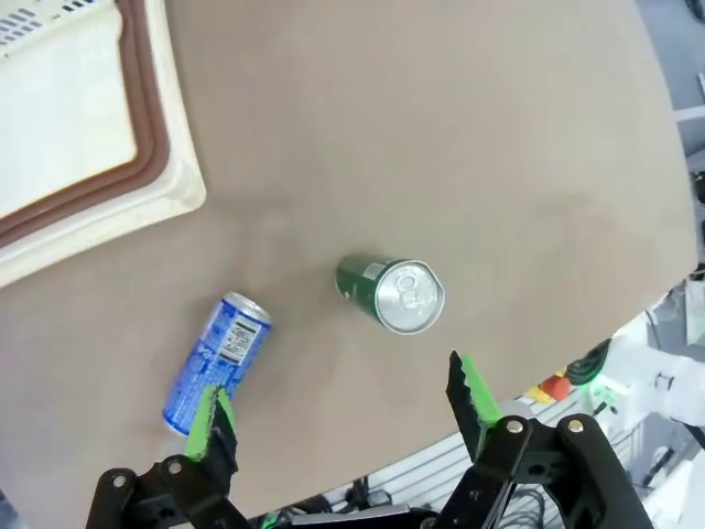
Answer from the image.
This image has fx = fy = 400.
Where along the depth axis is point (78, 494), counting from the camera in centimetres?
33.2 cm.
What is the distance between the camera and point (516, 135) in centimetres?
43.7 cm.
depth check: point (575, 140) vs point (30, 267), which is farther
Point (575, 140).
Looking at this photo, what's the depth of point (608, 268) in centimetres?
50.2 cm.
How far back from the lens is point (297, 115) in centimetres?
36.9 cm.
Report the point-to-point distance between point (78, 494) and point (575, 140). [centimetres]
77.3 cm.
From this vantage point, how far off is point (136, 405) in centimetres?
34.9 cm.
